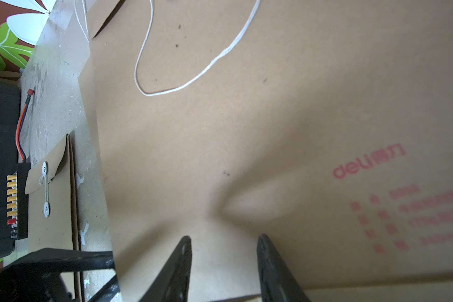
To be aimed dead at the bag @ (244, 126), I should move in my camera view up.
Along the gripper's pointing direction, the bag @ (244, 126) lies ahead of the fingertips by three centimetres.
